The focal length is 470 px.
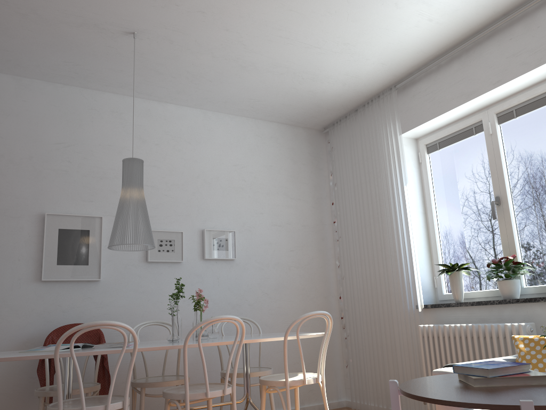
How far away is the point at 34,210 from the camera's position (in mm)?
3688

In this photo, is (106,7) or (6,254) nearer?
(106,7)

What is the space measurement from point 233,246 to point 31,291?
5.59 ft

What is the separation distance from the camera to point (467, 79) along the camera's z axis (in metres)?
3.68

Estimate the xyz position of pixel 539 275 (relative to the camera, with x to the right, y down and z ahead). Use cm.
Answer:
(188, 44, 335)

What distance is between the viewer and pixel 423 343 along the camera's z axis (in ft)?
11.9

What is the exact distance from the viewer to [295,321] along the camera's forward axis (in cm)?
284

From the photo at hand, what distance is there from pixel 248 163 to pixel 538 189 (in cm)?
256

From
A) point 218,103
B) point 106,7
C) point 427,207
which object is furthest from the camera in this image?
point 218,103

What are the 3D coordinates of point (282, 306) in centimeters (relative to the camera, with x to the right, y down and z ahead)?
(10, 90, 459)

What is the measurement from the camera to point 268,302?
4518 mm

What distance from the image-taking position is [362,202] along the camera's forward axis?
4.54 metres

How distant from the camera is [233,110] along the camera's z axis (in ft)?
15.3

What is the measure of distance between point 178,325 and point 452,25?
113 inches

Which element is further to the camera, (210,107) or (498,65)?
(210,107)

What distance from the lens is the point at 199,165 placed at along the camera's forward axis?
4.47 m

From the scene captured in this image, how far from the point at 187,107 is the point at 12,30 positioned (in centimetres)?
163

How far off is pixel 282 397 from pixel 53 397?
5.93 ft

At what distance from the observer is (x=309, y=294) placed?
4.76 metres

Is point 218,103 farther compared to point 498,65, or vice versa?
point 218,103

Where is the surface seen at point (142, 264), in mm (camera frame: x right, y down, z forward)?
(-1109, 434, 4007)

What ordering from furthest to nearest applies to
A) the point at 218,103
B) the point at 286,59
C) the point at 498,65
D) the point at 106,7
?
the point at 218,103
the point at 286,59
the point at 498,65
the point at 106,7

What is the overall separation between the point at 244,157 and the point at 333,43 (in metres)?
1.54
